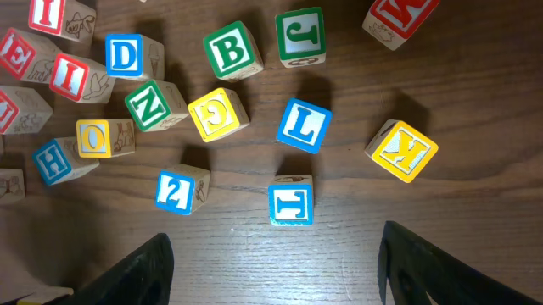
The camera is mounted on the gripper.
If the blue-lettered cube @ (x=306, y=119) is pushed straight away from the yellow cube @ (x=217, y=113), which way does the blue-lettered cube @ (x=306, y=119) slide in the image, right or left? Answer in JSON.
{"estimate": "right"}

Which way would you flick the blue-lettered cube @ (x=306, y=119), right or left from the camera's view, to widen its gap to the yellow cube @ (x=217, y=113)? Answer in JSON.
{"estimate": "right"}

